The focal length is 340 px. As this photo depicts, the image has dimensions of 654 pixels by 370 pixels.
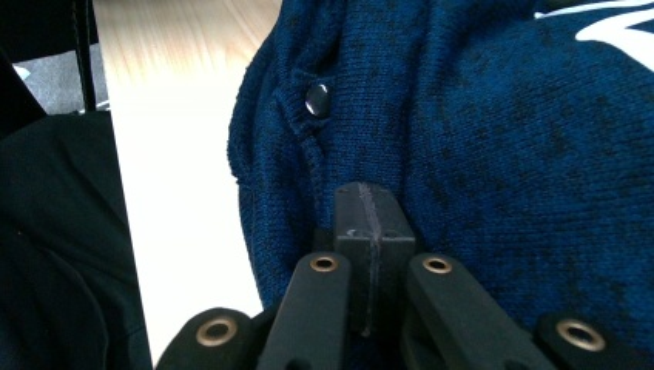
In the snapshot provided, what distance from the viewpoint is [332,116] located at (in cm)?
10.9

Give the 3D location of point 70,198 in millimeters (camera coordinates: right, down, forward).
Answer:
(-180, 9, 234)

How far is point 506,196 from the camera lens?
9.3cm

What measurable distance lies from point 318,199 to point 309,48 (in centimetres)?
6.3

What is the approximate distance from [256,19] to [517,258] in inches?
7.28

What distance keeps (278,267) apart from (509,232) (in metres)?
0.061

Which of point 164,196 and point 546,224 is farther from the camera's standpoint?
point 164,196

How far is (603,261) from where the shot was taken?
8.7cm

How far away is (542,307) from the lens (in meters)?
0.080

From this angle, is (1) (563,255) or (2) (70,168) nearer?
(1) (563,255)

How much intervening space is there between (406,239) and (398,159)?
34 millimetres

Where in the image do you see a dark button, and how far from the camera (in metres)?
(316, 97), 0.113 metres

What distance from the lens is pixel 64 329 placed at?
194 mm

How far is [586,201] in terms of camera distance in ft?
0.304

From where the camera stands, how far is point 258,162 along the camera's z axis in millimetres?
121

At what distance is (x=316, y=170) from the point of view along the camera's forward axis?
0.109m

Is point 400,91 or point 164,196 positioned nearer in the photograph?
point 400,91

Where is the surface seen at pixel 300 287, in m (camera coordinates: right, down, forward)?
(-0.005, 0.018, 0.060)
